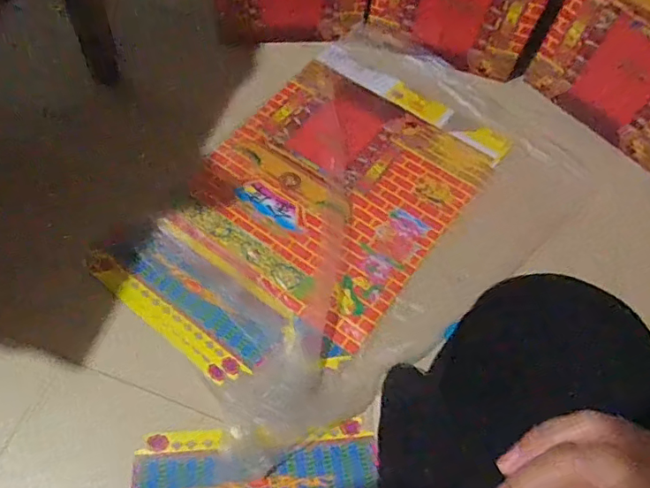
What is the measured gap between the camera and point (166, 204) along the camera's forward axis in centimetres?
91.6

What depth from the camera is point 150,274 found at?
851 mm

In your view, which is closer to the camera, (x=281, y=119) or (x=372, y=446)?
(x=372, y=446)

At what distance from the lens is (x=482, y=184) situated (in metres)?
1.024

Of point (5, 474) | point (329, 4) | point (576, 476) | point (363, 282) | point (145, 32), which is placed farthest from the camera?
point (329, 4)

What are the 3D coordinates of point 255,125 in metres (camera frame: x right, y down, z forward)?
(-0.139, -0.235, 1.030)

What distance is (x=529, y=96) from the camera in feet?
3.702

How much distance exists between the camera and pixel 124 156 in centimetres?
92.3

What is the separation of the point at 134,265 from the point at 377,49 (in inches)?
27.95

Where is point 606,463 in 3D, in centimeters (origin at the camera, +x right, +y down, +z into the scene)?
(11.5, 9.0, 22.4)

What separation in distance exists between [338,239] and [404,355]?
9.10 inches

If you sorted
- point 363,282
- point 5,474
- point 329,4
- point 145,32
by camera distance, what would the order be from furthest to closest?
point 329,4, point 145,32, point 363,282, point 5,474

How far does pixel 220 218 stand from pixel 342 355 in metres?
0.323

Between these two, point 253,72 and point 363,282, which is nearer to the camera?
point 363,282

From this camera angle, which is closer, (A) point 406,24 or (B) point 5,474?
(B) point 5,474

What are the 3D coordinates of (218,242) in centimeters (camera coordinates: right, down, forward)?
(-18.6, -0.2, 89.5)

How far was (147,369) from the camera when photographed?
0.781 m

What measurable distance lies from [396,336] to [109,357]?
0.453 meters

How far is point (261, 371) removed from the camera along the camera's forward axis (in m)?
0.781

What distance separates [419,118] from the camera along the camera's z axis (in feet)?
3.537

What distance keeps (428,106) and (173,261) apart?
0.615 metres

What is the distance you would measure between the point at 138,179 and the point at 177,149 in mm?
95

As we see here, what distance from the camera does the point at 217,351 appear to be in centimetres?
80.1
